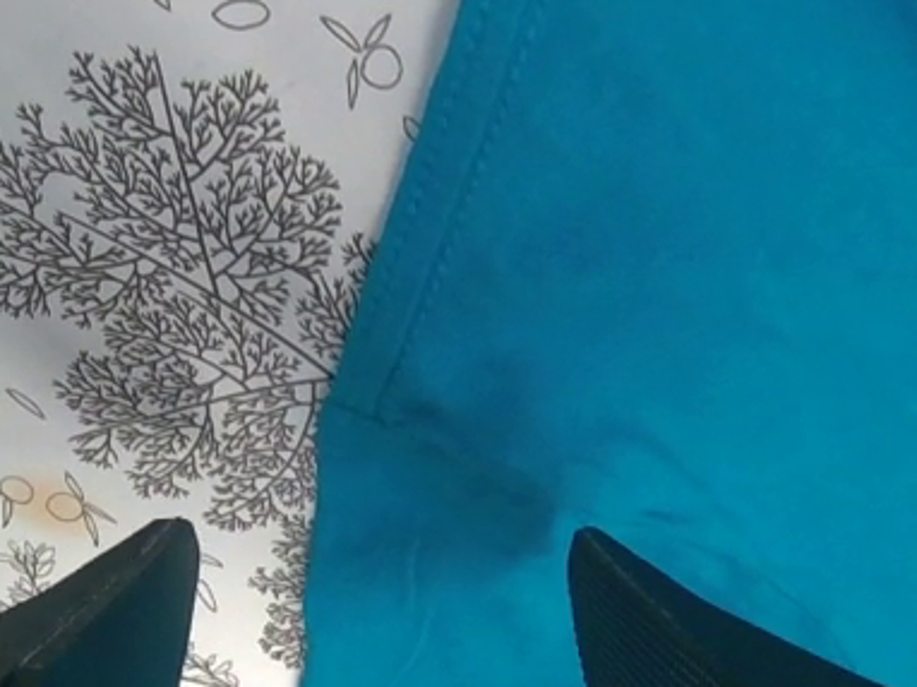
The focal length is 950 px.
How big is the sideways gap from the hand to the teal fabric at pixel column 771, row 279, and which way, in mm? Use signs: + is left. -63
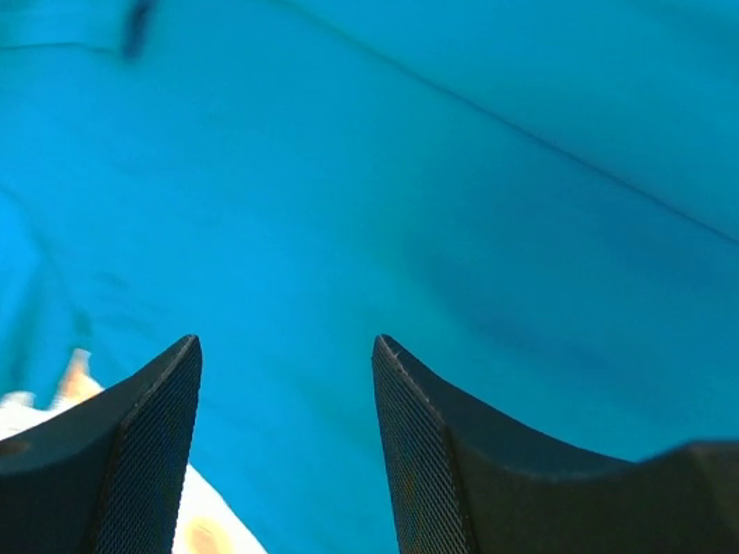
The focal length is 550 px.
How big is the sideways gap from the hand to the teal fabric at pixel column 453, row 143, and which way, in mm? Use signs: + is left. -63
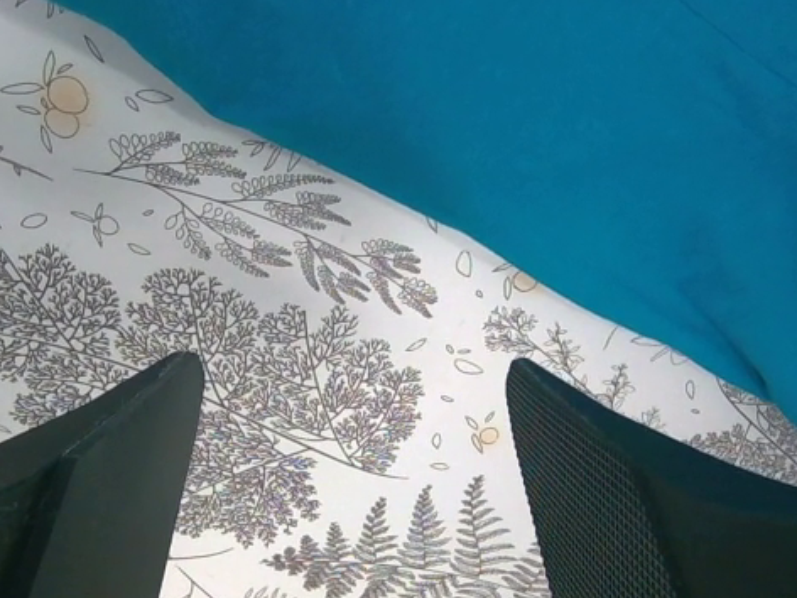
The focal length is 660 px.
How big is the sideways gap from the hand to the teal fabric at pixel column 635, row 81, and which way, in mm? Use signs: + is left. -77
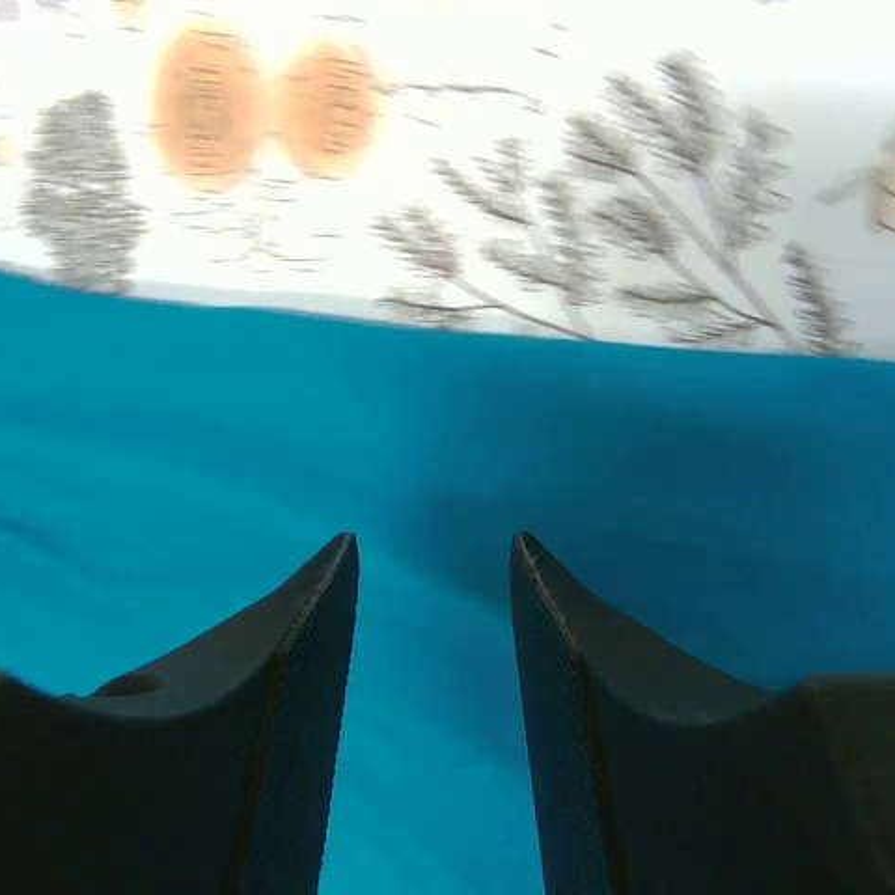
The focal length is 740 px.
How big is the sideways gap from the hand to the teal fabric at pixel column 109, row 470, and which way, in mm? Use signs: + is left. 105
